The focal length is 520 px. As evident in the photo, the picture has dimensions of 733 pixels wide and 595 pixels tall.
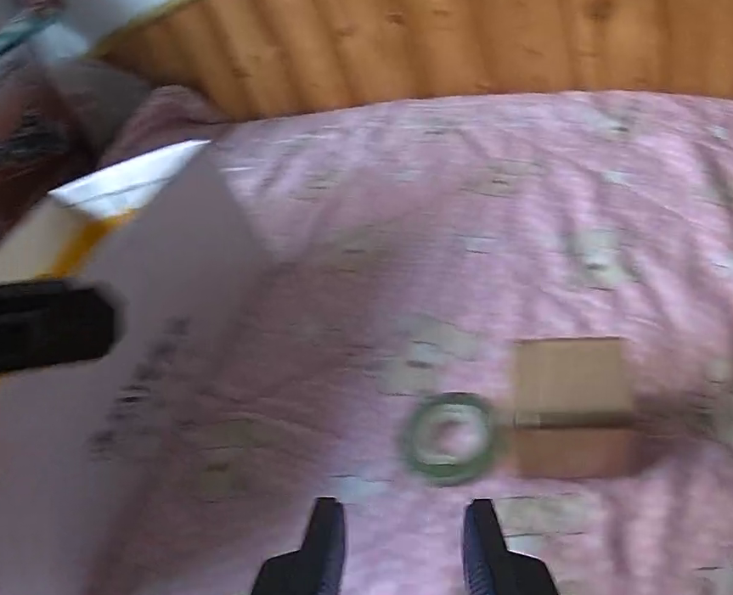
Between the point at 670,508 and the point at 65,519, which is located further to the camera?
the point at 65,519

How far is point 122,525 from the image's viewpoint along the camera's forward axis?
266 mm

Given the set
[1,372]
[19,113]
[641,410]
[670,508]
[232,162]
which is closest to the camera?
[1,372]

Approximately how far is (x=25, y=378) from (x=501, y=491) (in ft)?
0.765

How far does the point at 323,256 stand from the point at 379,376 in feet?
0.455

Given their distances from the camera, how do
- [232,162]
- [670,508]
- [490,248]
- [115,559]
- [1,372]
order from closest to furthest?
[1,372]
[670,508]
[115,559]
[490,248]
[232,162]

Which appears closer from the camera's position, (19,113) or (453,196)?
(453,196)

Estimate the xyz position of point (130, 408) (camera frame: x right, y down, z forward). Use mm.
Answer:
(-138, 60, 277)

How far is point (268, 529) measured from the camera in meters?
0.237

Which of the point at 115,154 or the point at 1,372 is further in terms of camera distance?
the point at 115,154

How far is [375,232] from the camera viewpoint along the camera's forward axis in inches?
15.59

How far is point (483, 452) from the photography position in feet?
0.750

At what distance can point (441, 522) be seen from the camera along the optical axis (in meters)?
0.211

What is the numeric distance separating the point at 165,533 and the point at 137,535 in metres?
0.022

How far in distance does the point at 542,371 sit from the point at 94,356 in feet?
0.527

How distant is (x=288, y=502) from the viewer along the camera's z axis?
246 millimetres

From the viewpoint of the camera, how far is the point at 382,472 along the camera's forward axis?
0.789 ft

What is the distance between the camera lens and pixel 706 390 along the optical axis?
20.7cm

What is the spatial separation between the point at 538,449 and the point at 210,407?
0.212m

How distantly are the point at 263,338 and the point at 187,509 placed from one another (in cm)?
12.8

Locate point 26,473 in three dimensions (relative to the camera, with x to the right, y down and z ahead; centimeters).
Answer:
(-17.3, 8.0, 21.2)

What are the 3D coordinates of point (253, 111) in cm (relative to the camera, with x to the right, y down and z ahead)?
(-16.7, -27.8, 73.0)

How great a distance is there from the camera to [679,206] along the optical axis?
1.004ft
